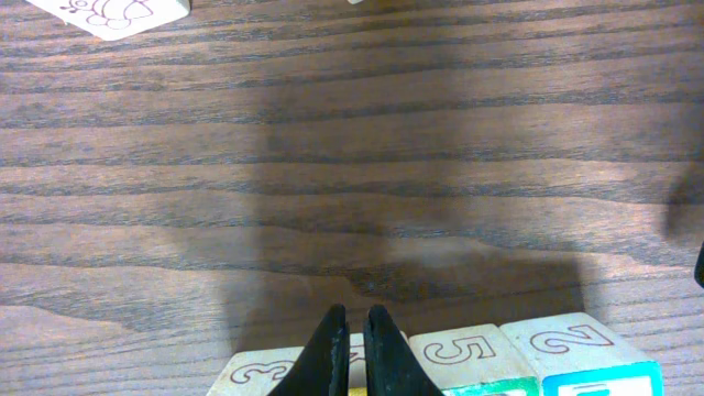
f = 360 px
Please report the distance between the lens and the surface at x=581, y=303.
I'd estimate 11.8 cm.
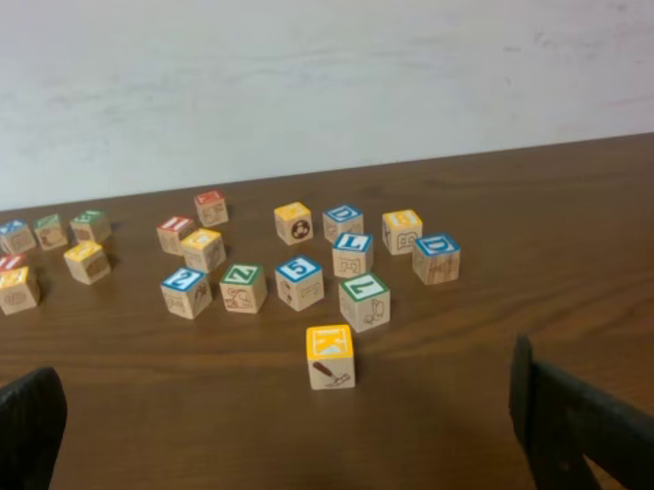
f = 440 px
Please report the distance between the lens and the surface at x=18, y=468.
I'd estimate 7.3 cm.
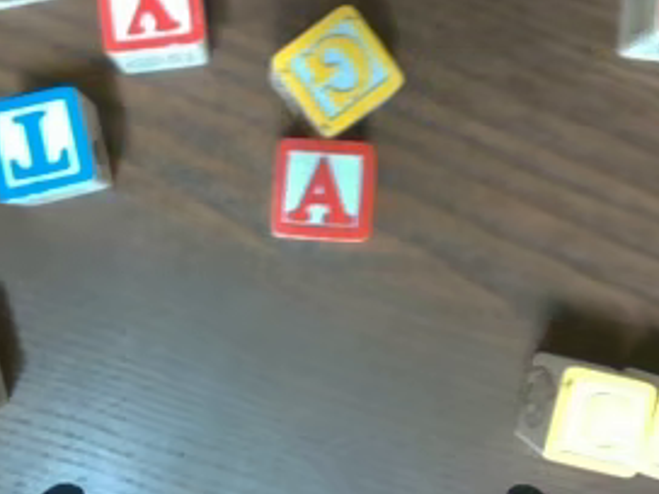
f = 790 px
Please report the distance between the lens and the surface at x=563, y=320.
I'd estimate 27.7 cm.
